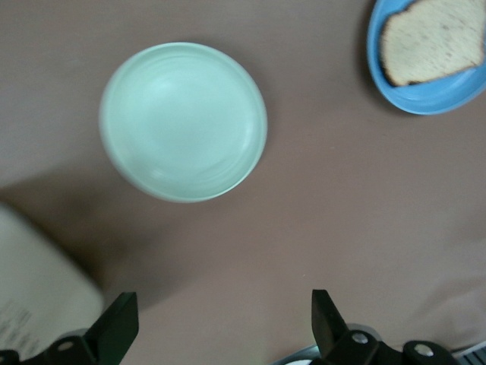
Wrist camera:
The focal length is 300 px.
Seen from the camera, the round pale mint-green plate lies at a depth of 38.1 cm.
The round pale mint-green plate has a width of 21.6 cm.
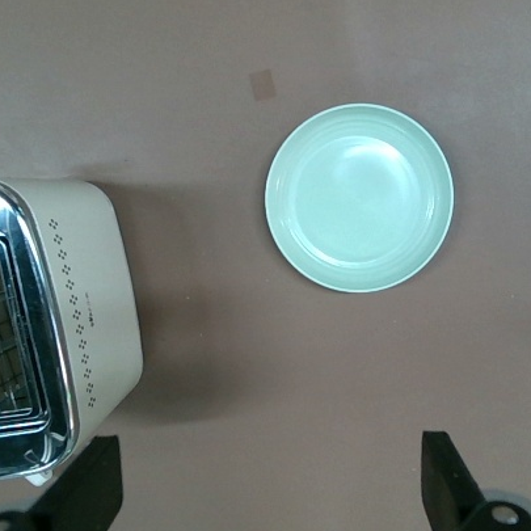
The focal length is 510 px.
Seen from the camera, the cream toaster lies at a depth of 42.0 cm.
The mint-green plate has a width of 19.9 cm.
